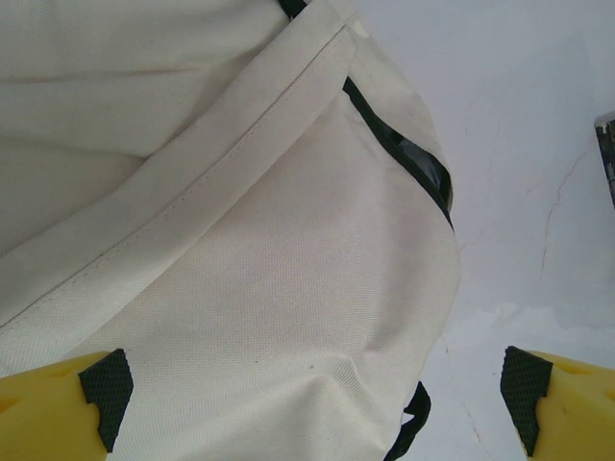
<question>If the two objects switched spots, which would shift right in the camera's view, the black strap near x=399, y=155 or the canvas near x=241, y=268?</question>
<answer>the canvas</answer>
<question>If the canvas near x=241, y=268 were moved to the other side of the black strap near x=399, y=155, which way would it travel in the picture, left or right?</question>
<answer>right</answer>
<question>If a function returns true when its first argument is nearer the camera, does `check(the black strap near x=399, y=155, the canvas near x=241, y=268)` return true?</question>
<answer>no</answer>
